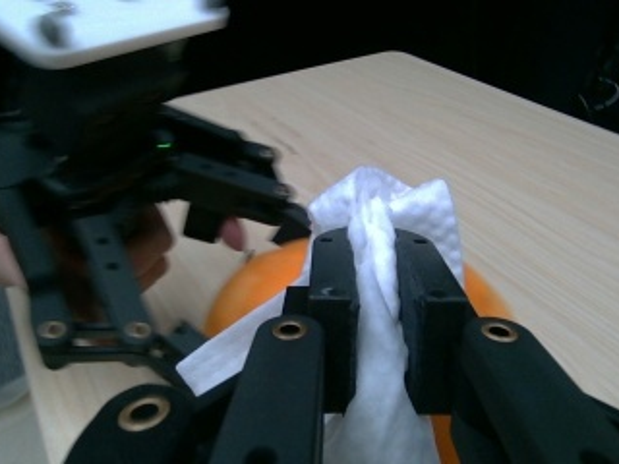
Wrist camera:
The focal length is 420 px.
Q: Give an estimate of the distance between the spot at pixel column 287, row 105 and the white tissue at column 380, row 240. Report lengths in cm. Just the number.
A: 46.6
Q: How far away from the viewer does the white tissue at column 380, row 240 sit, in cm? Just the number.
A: 9.7
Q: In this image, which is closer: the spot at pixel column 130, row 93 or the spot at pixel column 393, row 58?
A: spot at pixel column 130, row 93
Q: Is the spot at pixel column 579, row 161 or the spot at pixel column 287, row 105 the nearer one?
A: spot at pixel column 579, row 161
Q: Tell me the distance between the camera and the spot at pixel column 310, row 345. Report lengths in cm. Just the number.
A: 6.5
